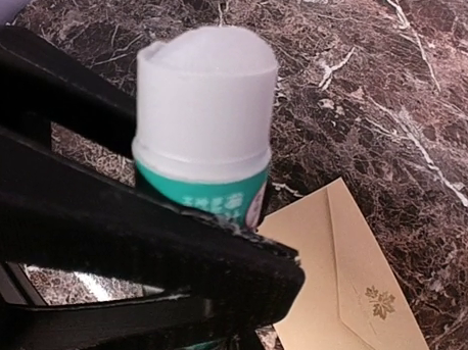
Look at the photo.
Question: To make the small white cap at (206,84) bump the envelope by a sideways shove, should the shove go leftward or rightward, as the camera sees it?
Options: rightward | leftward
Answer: rightward

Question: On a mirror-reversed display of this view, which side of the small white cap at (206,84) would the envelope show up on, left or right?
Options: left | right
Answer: left

